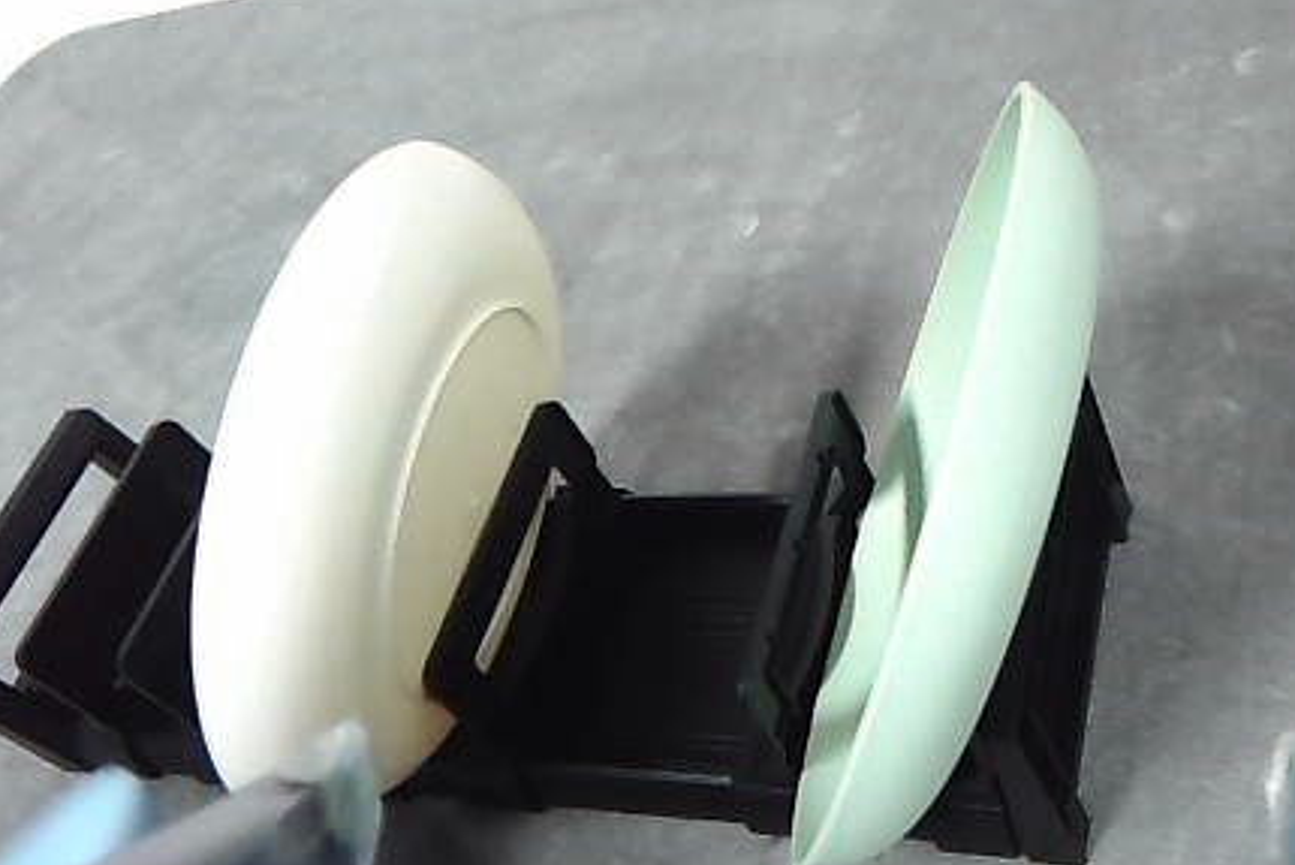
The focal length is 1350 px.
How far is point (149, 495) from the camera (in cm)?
50.9
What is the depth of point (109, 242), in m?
0.793
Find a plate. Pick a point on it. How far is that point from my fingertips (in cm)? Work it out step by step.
Where the fingertips would meet: at (830, 773), depth ≈ 13.4 cm
Plate: at (959, 513), depth ≈ 25.0 cm
Ahead = object depth - fingertip depth = 25.0 - 13.4 = 11.6 cm
Right of the fingertips ≈ 2.4 cm
Down from the fingertips ≈ -2.5 cm
Straight-line distance = √(ahead² + right² + down²) = √(11.6² + 2.4² + (-2.5)²) = 12.1 cm
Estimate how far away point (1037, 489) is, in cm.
26.0
